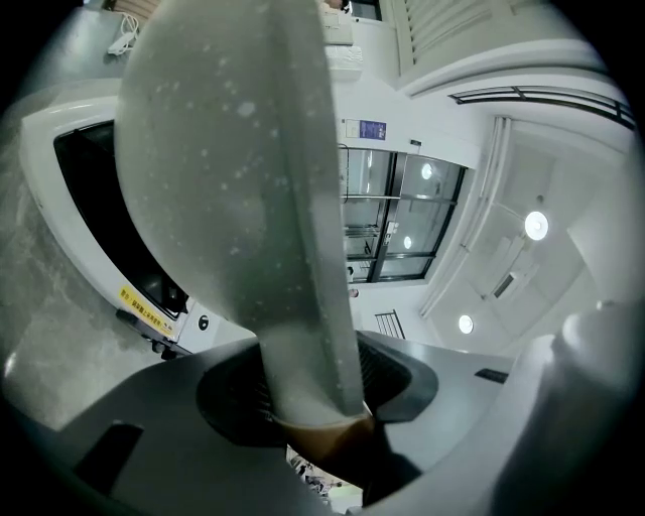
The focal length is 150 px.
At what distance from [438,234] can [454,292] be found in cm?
165.2

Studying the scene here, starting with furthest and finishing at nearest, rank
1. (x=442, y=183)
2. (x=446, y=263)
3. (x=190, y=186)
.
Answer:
(x=446, y=263), (x=442, y=183), (x=190, y=186)

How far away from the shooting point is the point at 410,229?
3032 millimetres

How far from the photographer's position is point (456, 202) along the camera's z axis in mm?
2506

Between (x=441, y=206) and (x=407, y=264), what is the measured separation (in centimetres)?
164.9

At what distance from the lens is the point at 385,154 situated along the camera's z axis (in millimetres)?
2120

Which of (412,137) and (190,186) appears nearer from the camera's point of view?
(190,186)

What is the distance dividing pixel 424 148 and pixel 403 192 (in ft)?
2.891

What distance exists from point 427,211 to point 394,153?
57.20 inches

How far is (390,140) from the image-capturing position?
1.804 m

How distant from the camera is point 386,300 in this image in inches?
157.45

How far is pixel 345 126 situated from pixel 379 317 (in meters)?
4.510

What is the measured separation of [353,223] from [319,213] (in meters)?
3.000

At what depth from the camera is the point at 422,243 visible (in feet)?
10.705

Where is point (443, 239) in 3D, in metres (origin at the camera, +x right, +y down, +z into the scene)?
(2.998, -0.438, 3.043)

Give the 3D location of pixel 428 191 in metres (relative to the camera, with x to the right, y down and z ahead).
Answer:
(2.169, -1.298, 2.490)

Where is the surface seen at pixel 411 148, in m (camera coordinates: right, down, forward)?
(1.438, -1.694, 1.848)

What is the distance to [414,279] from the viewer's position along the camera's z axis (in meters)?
3.810

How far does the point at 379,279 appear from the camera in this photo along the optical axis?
385.0 cm

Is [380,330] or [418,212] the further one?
[380,330]

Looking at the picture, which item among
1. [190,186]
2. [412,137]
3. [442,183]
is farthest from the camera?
[442,183]

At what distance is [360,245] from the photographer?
3248 mm

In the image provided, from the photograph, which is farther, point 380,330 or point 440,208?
point 380,330
